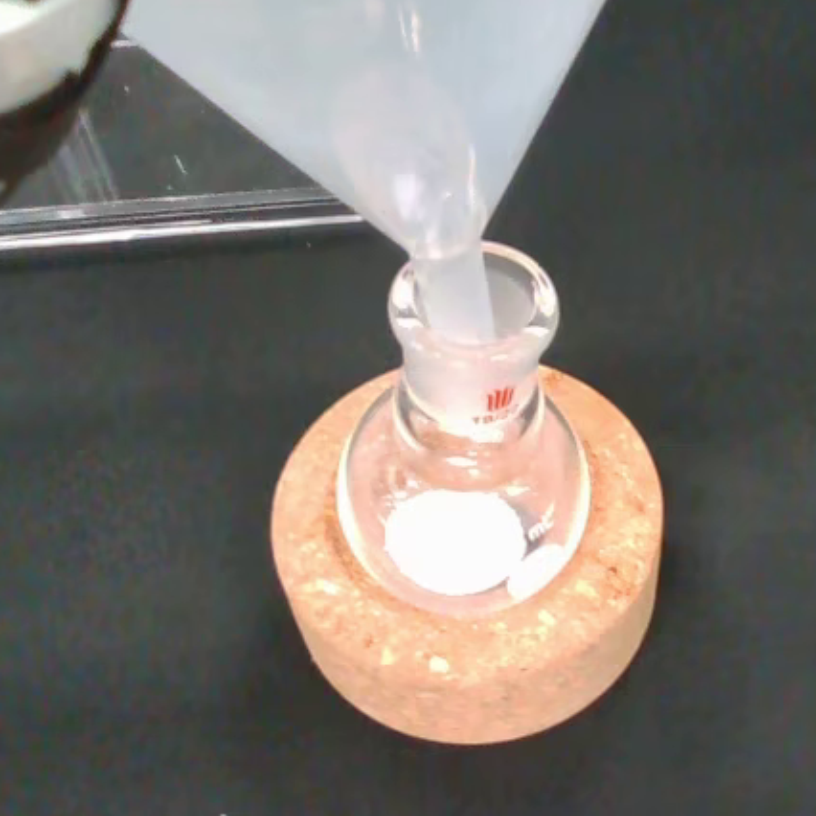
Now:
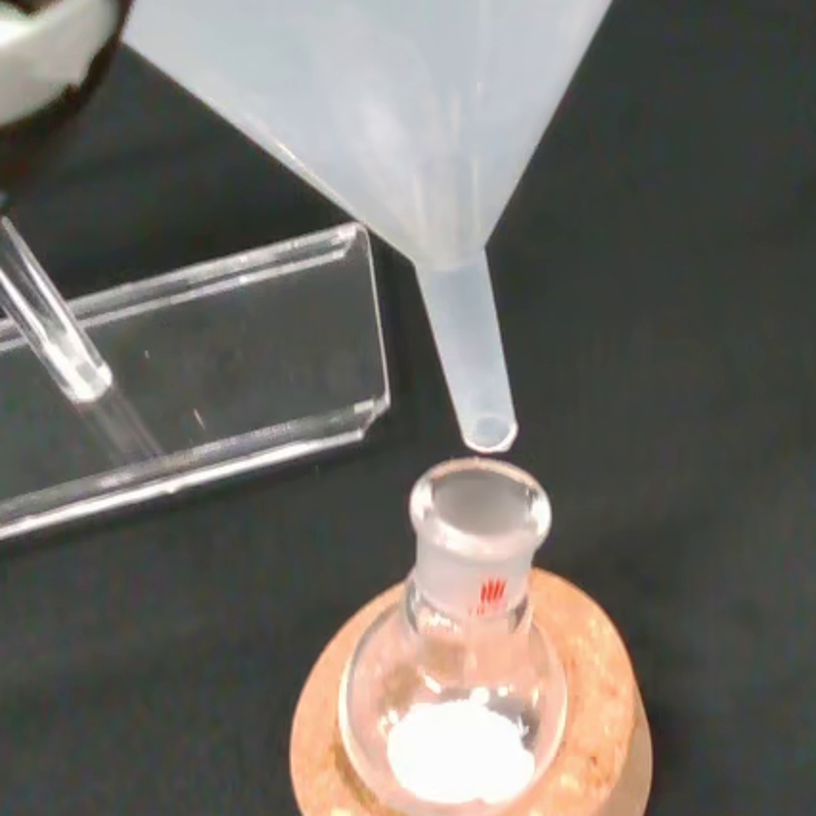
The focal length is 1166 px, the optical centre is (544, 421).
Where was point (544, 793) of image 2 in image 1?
[556, 597]
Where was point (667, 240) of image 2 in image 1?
[717, 79]
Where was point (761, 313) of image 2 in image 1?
[810, 169]
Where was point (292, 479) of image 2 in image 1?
[279, 250]
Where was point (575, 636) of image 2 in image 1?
[602, 446]
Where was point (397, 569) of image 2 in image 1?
[390, 361]
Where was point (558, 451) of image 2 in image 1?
[579, 270]
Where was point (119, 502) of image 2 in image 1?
[70, 242]
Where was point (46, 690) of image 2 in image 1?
out of view
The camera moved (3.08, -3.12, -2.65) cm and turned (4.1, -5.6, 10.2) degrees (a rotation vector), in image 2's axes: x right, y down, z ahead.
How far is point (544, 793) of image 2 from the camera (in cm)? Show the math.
Same point in image 1: (556, 597)
Lens distortion: small
Without the rotation = (556, 597) rotated by (-4.1, 5.6, -10.2) degrees = (710, 669)
Disparity in x = 710 - 544 = 166 px
Pixels from centre = 710 - 544 = 166 px
Depth = (focal length · move right - pixels from centre · move ahead) / disparity = (1166 · 3.08 - 166 · (-2.65)) / 166 = (3591.28 - (-439.9)) / 166 = 4031.18 / 166 = 24.3 cm
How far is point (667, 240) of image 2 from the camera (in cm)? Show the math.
Same point in image 1: (717, 79)
Lens distortion: small
Without the rotation = (717, 79) rotated by (-4.1, 5.6, -10.2) degrees = (774, 128)
Disparity in y = 128 - 240 = -112 px
Pixels from centre = 128 - 421 = -293 px
Depth = (focal length · move down - pixels from centre · move ahead) / disparity = (1166 · (-3.12) - (-293) · (-2.65)) / (-112) = (-3637.92 - 776.45) / (-112) = -4414.37 / (-112) = 39.4 cm
